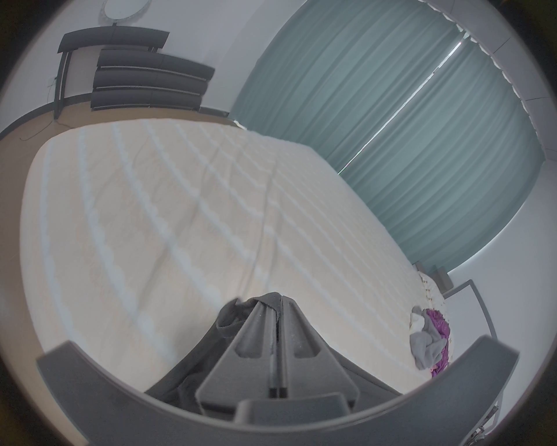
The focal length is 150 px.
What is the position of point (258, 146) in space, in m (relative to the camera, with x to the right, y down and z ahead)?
(-0.072, -0.285, 0.521)

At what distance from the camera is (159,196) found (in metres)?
0.188

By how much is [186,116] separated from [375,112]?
6.122ft

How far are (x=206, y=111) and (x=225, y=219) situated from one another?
6.605 ft

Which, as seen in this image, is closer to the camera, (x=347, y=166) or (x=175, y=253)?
(x=175, y=253)

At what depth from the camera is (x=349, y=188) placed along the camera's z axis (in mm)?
1054

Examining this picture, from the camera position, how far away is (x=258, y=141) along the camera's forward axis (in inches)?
21.79

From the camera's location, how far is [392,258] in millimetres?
696

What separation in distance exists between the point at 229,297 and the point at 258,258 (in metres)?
0.076

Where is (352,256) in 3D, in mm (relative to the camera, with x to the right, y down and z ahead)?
(223, 101, 418)

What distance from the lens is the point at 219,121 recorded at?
1.577 m

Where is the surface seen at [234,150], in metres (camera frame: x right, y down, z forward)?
(-0.126, -0.208, 0.396)

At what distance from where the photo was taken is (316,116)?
1297mm

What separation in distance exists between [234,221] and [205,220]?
49mm

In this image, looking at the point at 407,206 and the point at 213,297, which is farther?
the point at 407,206

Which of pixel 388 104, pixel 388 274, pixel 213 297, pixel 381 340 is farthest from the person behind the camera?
pixel 388 104

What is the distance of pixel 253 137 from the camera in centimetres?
56.0

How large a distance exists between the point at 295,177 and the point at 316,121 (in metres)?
1.220

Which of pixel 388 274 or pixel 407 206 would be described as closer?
pixel 388 274

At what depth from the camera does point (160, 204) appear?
0.183m

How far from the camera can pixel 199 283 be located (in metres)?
0.159

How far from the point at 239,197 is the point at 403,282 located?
2.882ft

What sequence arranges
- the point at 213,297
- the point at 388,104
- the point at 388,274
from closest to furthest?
the point at 213,297, the point at 388,274, the point at 388,104
